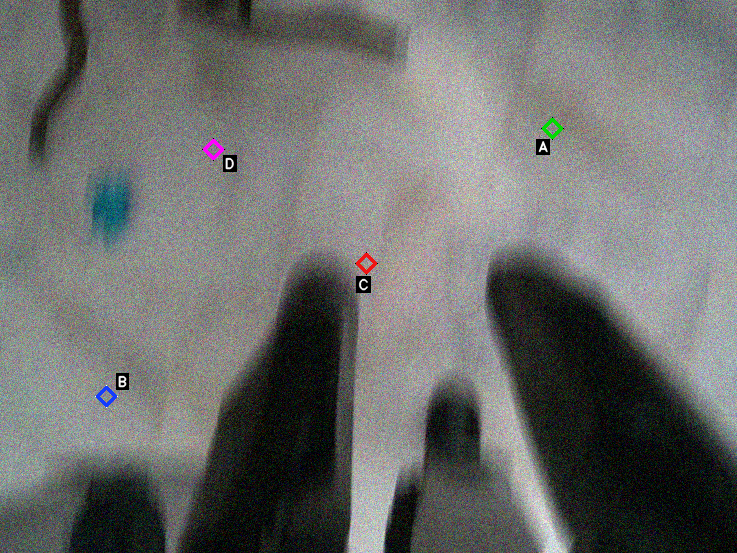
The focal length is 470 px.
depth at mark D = 73.5 centimeters
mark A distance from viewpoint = 66.8 centimeters
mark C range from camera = 67.4 centimeters
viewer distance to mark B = 70.3 centimeters
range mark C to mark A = 33.2 centimeters
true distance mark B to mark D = 41.5 centimeters
